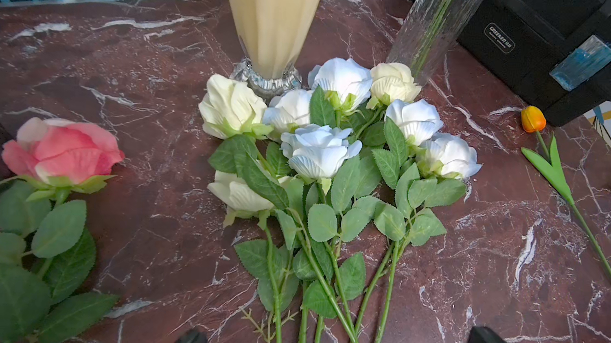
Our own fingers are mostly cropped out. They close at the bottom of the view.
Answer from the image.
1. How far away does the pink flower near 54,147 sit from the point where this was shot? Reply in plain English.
234 millimeters from the camera.
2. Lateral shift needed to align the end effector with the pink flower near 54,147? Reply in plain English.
242 millimeters left, roughly.
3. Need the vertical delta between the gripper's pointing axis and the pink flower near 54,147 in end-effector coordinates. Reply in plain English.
It's 9 millimeters up.
